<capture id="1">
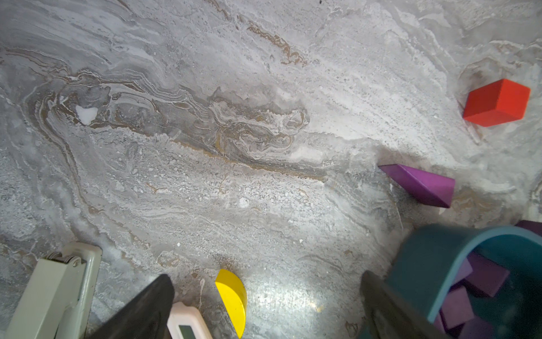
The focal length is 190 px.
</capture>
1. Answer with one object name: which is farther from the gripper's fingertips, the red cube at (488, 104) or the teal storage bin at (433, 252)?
red cube
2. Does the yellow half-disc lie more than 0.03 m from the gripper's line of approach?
yes
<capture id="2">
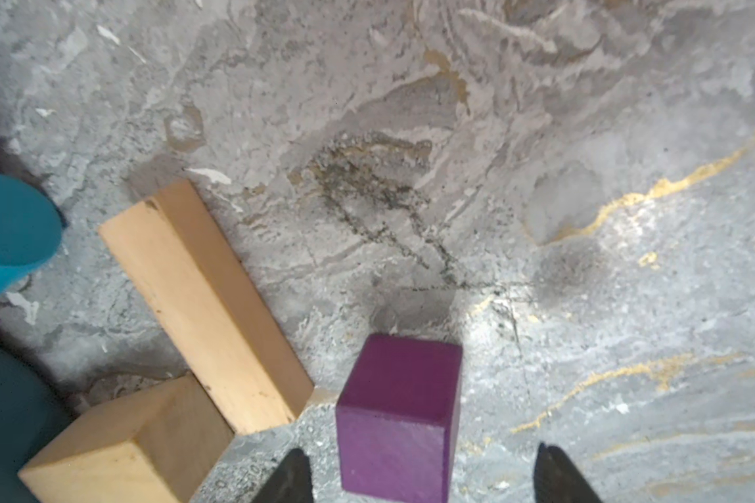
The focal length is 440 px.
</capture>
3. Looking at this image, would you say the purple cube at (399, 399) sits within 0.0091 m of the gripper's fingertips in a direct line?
no
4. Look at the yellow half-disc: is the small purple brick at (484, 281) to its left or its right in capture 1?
right
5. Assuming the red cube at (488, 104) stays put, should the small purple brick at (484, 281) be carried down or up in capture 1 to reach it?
up
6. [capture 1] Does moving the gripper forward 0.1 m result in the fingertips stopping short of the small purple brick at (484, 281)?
no
